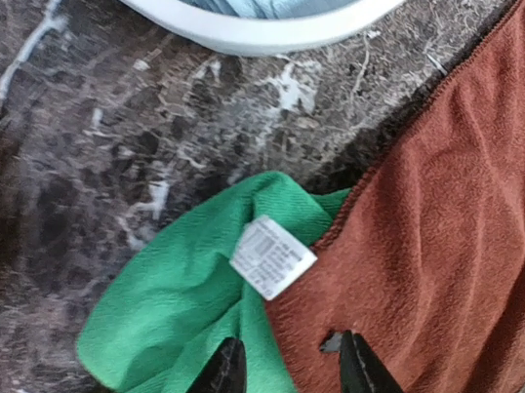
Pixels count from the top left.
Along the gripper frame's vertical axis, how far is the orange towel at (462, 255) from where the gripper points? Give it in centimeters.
The up/down offset of the orange towel at (462, 255) from the tool axis, in gripper coordinates, is 2.5 centimeters down.
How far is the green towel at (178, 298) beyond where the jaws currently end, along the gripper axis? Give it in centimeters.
The fingertips would draw even with the green towel at (178, 298) after a forward move of 5.1 centimeters.
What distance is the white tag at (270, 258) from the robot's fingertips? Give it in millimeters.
The separation between the fingertips and the white tag at (270, 258) measures 41 millimeters.
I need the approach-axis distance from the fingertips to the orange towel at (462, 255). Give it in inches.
In the gripper's forward direction, the gap from the tips to the orange towel at (462, 255) measures 2.9 inches.
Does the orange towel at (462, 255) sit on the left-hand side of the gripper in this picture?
No
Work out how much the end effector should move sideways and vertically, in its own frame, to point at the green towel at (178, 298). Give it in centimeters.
To line the gripper up with the green towel at (178, 298) in its own frame, it should move 5.6 centimeters left and 3.2 centimeters down.
